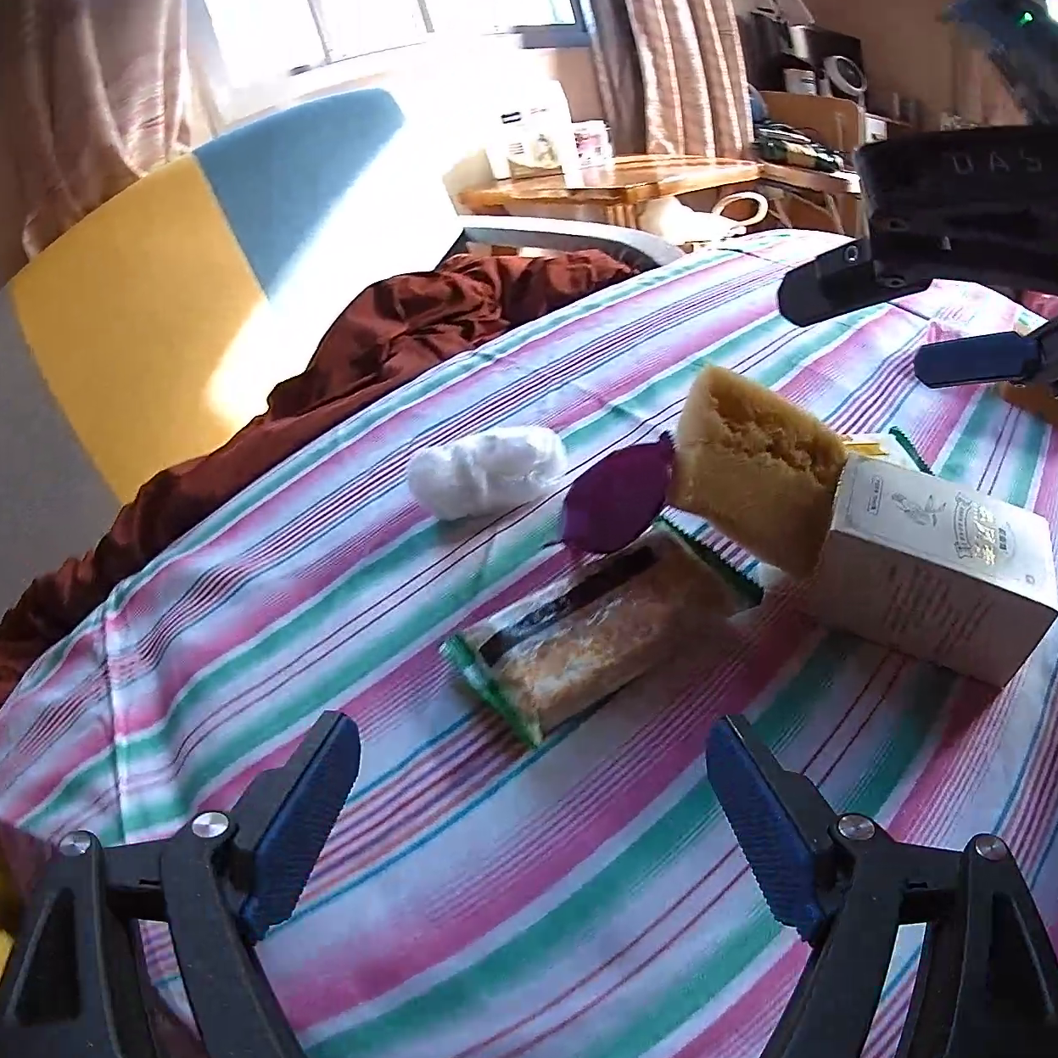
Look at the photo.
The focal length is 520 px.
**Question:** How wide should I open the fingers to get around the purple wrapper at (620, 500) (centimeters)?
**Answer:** 3.1

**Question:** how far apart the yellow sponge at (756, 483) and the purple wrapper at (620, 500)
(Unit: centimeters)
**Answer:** 5.1

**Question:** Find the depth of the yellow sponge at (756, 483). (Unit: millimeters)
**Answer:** 172

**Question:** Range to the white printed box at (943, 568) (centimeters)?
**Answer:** 13.4

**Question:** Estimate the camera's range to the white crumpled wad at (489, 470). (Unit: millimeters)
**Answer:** 244

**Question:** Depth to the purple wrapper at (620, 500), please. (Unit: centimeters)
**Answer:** 18.9

